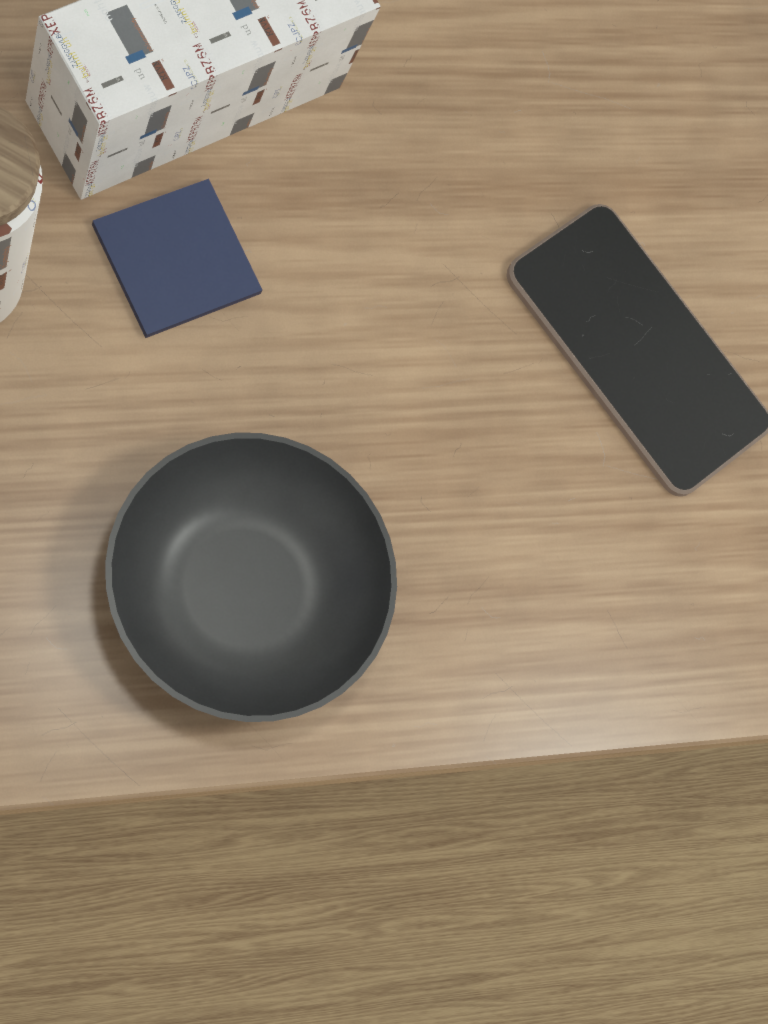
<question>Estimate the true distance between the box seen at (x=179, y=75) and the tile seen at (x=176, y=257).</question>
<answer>0.11 m</answer>
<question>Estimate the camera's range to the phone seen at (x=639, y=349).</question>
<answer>1.05 m</answer>
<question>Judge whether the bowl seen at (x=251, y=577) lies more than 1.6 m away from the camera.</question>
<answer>no</answer>
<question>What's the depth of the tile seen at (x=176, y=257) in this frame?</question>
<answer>1.00 m</answer>
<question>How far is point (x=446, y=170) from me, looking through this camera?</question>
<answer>1.06 m</answer>
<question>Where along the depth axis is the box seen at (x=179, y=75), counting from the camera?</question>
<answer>0.93 m</answer>
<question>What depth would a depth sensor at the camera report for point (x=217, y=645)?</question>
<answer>0.96 m</answer>
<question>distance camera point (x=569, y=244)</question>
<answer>1.05 m</answer>
